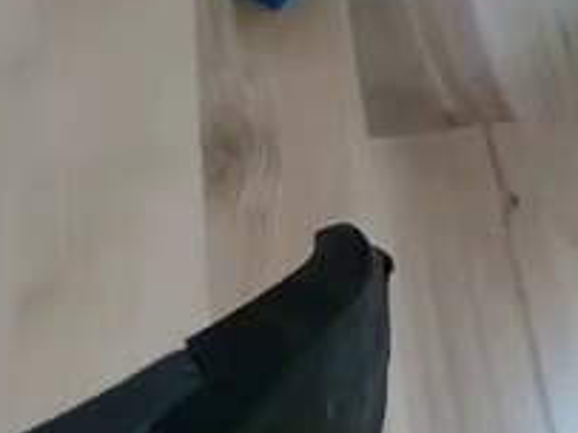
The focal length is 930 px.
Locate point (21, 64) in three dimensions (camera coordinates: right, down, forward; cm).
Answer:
(-7.1, -4.3, 27.5)

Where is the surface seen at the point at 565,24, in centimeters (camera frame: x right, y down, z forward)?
(8.1, -5.7, 26.2)

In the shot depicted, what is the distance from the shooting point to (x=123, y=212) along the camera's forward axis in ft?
0.830

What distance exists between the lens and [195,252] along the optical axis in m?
0.246

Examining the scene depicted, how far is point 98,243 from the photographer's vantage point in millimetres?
251

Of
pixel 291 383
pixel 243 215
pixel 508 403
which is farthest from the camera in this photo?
pixel 243 215

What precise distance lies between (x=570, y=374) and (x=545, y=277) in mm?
25

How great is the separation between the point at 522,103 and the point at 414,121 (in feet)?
0.102

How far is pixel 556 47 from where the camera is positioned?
25.9cm

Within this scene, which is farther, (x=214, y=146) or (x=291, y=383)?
(x=214, y=146)

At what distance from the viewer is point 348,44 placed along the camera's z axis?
0.267 meters

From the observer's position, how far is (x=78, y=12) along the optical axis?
0.919ft

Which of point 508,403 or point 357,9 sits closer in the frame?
point 508,403

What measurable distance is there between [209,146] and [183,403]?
0.622 feet

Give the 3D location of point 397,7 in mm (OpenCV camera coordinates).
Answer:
(32, -62, 270)

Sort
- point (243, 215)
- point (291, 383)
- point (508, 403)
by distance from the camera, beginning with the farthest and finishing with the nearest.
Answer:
point (243, 215), point (508, 403), point (291, 383)

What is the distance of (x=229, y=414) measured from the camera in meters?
0.070

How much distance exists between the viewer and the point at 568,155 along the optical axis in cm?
24.5

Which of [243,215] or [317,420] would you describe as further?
[243,215]

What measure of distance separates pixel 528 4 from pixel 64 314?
0.495 ft

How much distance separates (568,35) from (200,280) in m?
0.123

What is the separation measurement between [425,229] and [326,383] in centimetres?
16.0

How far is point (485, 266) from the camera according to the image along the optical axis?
235 mm
